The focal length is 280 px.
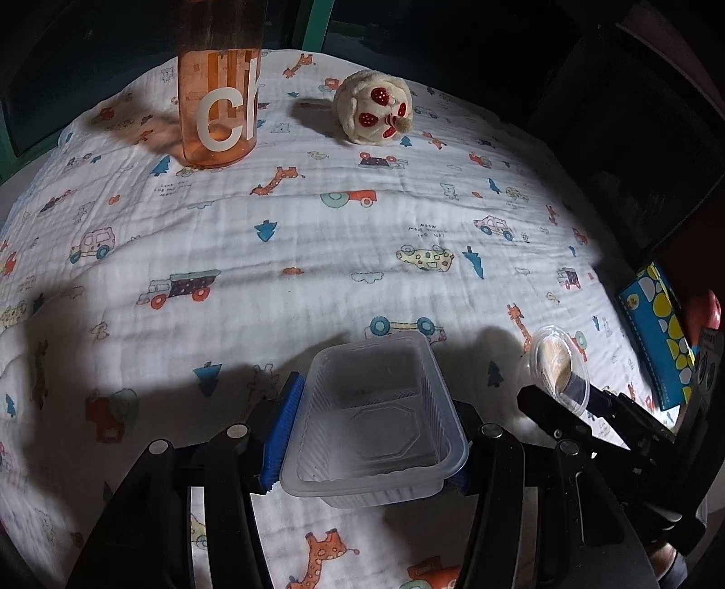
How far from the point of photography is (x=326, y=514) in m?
0.113

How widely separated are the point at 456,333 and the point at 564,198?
447mm

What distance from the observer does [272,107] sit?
0.276 metres

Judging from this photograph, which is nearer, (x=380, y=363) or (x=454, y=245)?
(x=380, y=363)

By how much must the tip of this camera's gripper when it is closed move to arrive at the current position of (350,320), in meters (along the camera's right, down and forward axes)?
(-0.007, -0.027, 0.038)

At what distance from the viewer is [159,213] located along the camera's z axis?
165 mm

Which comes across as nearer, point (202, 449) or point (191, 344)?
point (202, 449)

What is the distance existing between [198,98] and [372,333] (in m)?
0.220

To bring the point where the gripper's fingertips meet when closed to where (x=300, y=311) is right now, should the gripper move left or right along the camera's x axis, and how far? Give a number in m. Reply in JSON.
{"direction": "left", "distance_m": 0.036}

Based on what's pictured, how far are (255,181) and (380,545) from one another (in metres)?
0.272

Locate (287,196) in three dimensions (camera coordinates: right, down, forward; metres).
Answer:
(-0.059, -0.088, 0.202)

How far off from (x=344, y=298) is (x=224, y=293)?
0.075 meters

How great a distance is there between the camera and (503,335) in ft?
0.645

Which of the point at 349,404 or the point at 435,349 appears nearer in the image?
the point at 349,404

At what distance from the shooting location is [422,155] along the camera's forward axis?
0.293 meters

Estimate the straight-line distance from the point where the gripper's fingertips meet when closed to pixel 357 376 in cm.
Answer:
0.6

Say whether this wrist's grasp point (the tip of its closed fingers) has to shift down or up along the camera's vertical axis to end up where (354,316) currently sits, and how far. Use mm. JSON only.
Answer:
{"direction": "up", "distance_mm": 30}

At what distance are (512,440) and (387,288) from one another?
13.2cm

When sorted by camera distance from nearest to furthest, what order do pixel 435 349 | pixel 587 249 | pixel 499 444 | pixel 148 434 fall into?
pixel 499 444 → pixel 148 434 → pixel 435 349 → pixel 587 249

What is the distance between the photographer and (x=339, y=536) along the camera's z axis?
0.108 metres

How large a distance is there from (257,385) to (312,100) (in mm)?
369

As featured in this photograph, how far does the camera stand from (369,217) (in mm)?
210

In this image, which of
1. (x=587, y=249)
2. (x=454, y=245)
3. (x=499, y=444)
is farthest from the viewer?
(x=587, y=249)

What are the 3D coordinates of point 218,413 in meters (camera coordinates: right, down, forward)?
(-0.074, 0.054, 0.123)

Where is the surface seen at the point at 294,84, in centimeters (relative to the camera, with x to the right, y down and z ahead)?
(-10.0, -33.1, 30.6)

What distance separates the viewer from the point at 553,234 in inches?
11.92

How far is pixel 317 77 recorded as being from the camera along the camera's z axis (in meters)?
0.312
